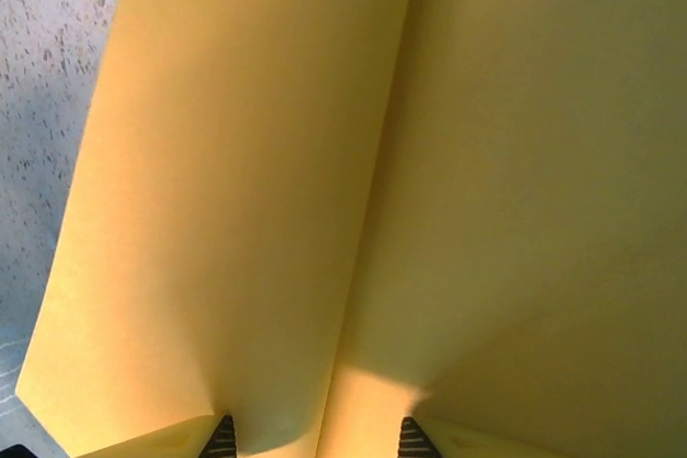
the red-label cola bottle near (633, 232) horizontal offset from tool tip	Not in frame
paper sheet position in the image	(234, 199)
